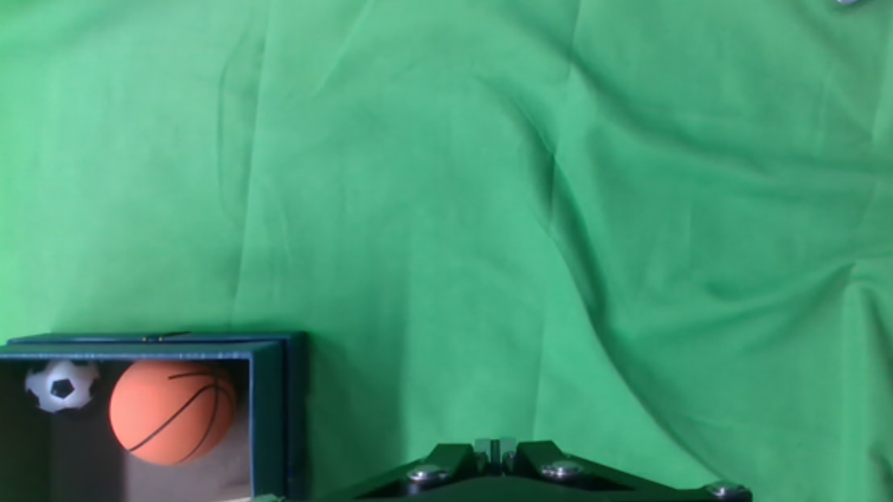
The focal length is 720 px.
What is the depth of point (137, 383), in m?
0.356
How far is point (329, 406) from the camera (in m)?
0.424
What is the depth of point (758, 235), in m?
0.425
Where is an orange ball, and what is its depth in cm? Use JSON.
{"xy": [172, 401], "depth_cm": 35.6}
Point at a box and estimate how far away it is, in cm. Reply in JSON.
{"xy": [79, 494], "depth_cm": 41.8}
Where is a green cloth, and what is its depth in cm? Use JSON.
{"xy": [612, 197], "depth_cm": 42.5}
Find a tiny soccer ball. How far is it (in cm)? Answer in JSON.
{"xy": [61, 380], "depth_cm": 37.5}
